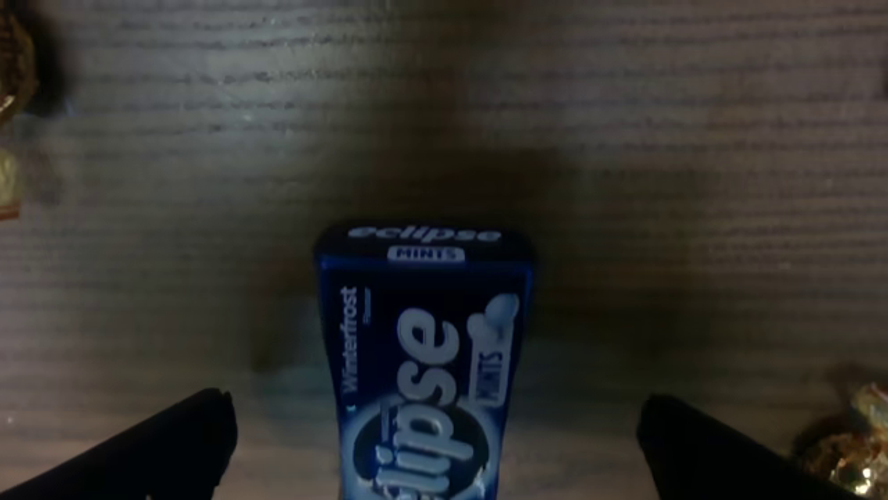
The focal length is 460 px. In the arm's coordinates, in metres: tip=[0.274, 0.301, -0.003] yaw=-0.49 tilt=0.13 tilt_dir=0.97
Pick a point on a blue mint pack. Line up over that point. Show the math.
Blue mint pack: pixel (422, 368)
Where the gripper would land: (442, 393)
Offset right in the image ≈ -0.004 m
Offset up in the image ≈ 0.017 m
Image right, in the arm's axes = (cos(yaw), sin(yaw)) = (cos(-0.49), sin(-0.49)) = (0.882, -0.471)
Image up, in the arm's axes = (-sin(yaw), cos(yaw)) = (0.471, 0.882)
Move = offset right · image right + offset up · image up = -0.004 · (0.882, -0.471) + 0.017 · (0.471, 0.882) = (0.004, 0.017) m
New position = tip + move = (0.274, 0.301) + (0.004, 0.017) = (0.278, 0.318) m
Length of the move = √(0.004² + 0.017²) = 0.017 m
Lined up already (within 0.02 m)? 0.017 < 0.02, so yes
